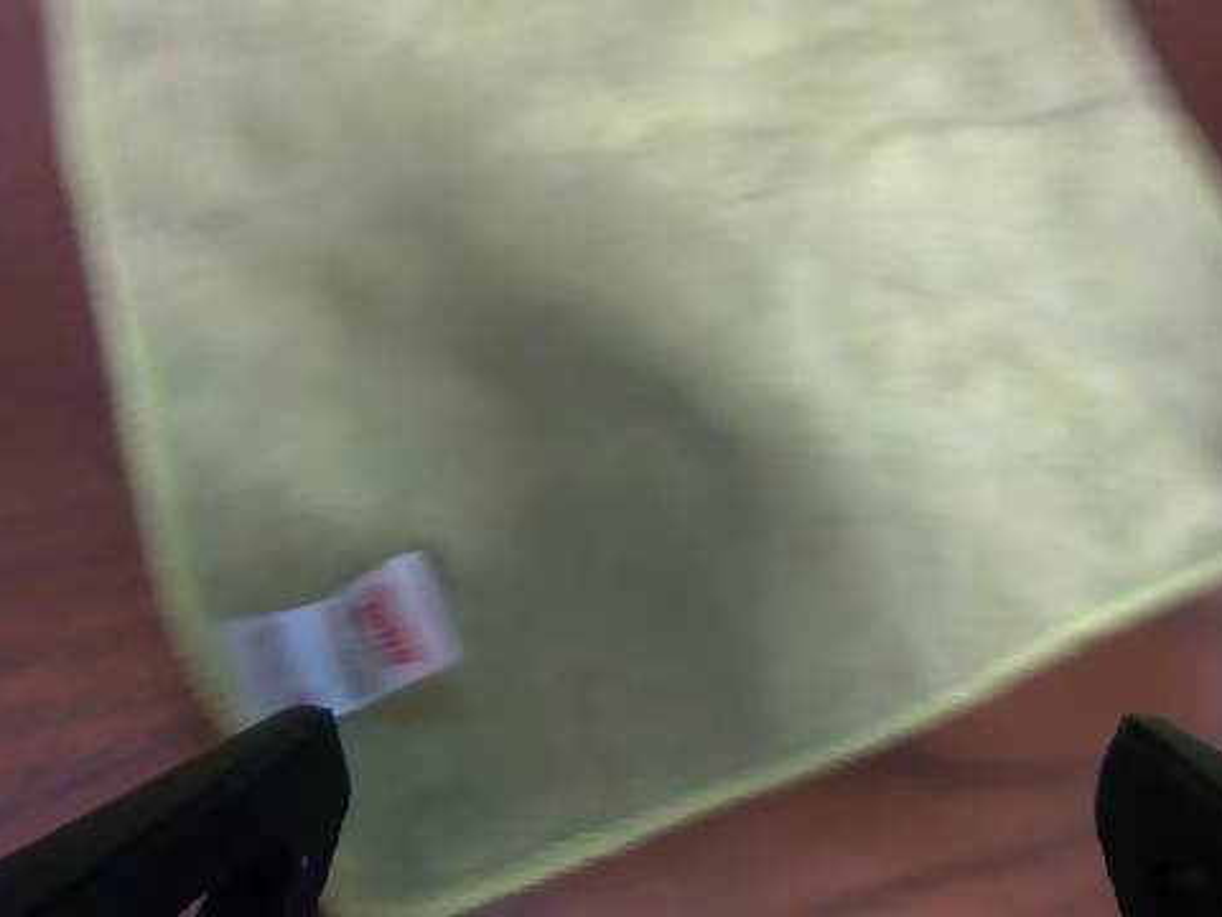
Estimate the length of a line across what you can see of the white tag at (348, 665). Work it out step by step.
Physical size ~ 2.0 cm
Edge pixels: (323, 601), (363, 704)
Apparent size = sqrt((363 - 323)**2 + (704 - 601)**2) = 110 px
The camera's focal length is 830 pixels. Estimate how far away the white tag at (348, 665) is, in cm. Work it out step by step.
Distance = focal length * physical size / apparent size = 830 * 2.0 / 110 = 15.1 cm
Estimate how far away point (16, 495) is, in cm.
14.2
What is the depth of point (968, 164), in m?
0.237
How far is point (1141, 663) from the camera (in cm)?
20.3
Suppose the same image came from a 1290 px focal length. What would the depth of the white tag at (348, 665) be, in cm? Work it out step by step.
Distance = focal length * physical size / apparent size = 1290 * 2.0 / 110 = 23.5 cm
